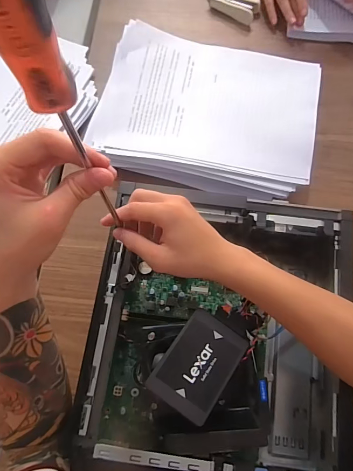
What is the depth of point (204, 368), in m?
0.34
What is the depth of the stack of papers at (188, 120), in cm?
50.4
